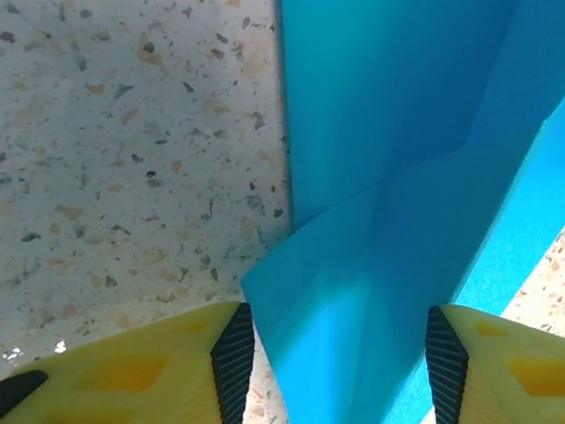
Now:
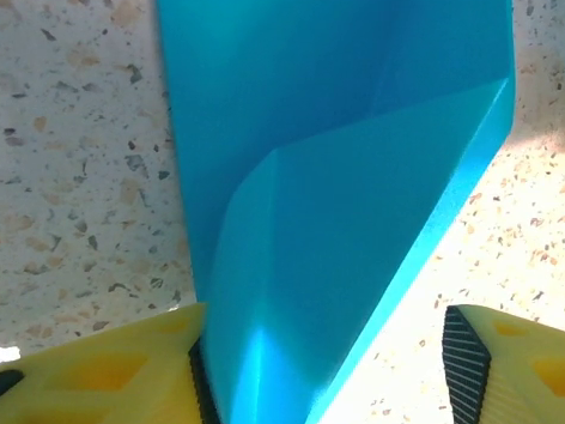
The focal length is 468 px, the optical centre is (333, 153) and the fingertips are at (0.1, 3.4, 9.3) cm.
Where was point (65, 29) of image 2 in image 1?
[202, 81]
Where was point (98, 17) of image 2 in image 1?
[230, 70]
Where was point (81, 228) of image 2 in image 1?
[205, 261]
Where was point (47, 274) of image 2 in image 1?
[174, 303]
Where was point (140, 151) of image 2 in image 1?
[259, 191]
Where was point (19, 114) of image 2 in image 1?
[160, 158]
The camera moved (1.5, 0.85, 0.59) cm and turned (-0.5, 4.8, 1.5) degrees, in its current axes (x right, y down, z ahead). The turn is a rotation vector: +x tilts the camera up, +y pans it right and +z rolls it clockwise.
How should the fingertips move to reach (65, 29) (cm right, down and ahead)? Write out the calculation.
Same point in image 1: (202, 81)
Lens distortion: small
With the camera's turn undone = (202, 81) rotated by (0.5, -4.8, -1.5) degrees = (156, 79)
Disparity in x = 156 − 65 = 91 px
Pixels from centre = 156 − 333 = -177 px
Depth = (focal length × move right − pixels from centre × move ahead) / disparity = (468 × 1.5 − (-177) × 0.59) / 91 = (702 − (-104.43)) / 91 = 806.43 / 91 = 8.9 cm
Right of the camera = (x − centre x) × depth / focal length = (65 − 333) × 8.9 / 468 = -5.1 cm
Down from the camera = (y − centre y) × depth / focal length = (29 − 153) × 8.9 / 468 = -2.4 cm
From the fingertips = (right, down, depth) − fingertips = (-5.1, -2.4, 8.9) − (0.1, 3.4, 9.3) = (-5.2, -5.8, -0.4) cm
Would the fingertips close on that exact spot? no
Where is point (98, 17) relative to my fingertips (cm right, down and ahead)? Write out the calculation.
Same point in image 1: (230, 70)
Lens distortion: small
With the camera's turn undone = (230, 70) rotated by (0.5, -4.8, -1.5) degrees = (186, 67)
Disparity in x = 186 − 98 = 88 px
Pixels from centre = 186 − 333 = -147 px
Depth = (focal length × move right − pixels from centre × move ahead) / disparity = (468 × 1.5 − (-147) × 0.59) / 88 = (702 − (-86.73)) / 88 = 788.73 / 88 = 9.0 cm
Right of the camera = (x − centre x) × depth / focal length = (98 − 333) × 9.0 / 468 = -4.5 cm
Down from the camera = (y − centre y) × depth / focal length = (17 − 153) × 9.0 / 468 = -2.6 cm
From the fingertips = (right, down, depth) − fingertips = (-4.5, -2.6, 9.0) − (0.1, 3.4, 9.3) = (-4.6, -6.0, -0.3) cm
Would the fingertips close on that exact spot? no
